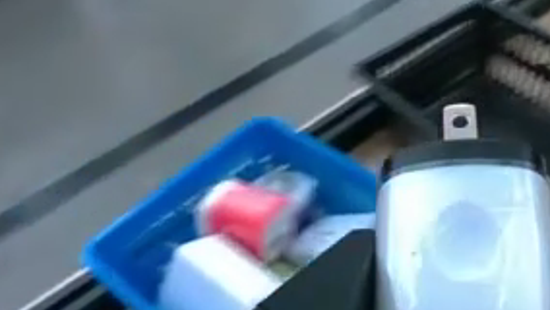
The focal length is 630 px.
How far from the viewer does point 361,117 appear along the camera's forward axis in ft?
1.244

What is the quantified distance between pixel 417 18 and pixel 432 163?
6.138ft

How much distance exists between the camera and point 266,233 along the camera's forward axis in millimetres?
284

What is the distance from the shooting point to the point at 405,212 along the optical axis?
0.306 feet

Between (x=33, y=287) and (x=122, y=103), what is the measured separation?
0.590 m

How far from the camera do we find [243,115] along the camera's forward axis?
5.606 feet

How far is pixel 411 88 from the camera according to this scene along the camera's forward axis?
383 millimetres

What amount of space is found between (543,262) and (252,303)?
17.7 cm

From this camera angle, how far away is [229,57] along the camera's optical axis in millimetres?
1911

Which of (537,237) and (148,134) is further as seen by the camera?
(148,134)

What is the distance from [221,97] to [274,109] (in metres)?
0.164

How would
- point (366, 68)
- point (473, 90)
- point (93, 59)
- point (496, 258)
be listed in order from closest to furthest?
1. point (496, 258)
2. point (366, 68)
3. point (473, 90)
4. point (93, 59)

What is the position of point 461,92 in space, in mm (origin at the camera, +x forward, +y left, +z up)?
(398, -123, 42)

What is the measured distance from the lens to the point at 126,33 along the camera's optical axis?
2107 mm

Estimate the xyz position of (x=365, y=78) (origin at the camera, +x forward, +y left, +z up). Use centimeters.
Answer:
(34.8, -5.1, 4.3)

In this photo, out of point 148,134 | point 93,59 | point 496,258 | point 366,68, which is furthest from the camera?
point 93,59

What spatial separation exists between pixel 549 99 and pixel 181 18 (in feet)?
6.093

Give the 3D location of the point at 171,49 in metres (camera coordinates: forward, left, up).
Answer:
(2.000, 0.300, 0.321)

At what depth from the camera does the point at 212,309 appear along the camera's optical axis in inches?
10.19

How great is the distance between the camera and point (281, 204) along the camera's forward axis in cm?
29.2

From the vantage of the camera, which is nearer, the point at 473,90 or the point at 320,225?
the point at 320,225

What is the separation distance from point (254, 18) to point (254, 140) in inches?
69.11

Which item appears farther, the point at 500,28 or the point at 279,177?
the point at 500,28
